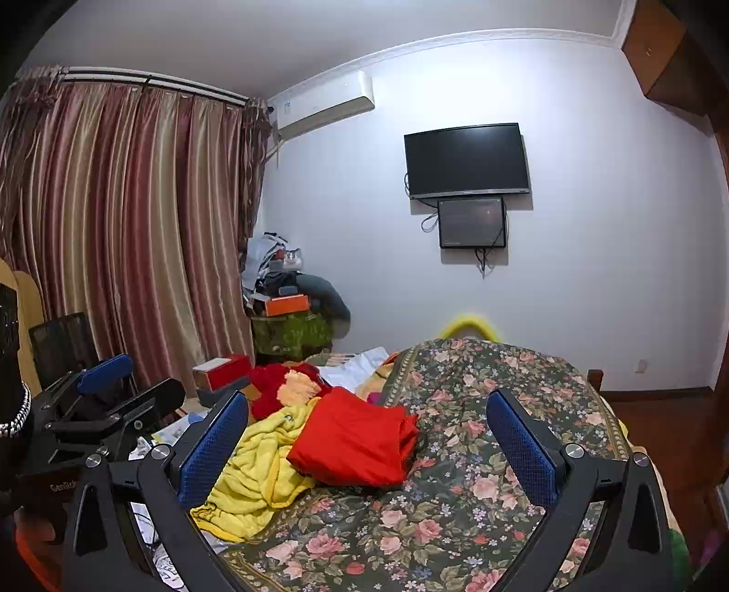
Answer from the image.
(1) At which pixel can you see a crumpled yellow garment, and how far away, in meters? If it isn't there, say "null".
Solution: [263, 456], 0.554 m
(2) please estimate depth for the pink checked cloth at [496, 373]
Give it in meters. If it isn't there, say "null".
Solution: null
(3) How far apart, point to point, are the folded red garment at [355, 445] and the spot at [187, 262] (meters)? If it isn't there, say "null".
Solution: About 1.775 m
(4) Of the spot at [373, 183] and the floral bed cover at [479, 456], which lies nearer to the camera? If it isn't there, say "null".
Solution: The floral bed cover at [479, 456]
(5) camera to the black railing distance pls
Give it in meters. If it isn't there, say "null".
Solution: null
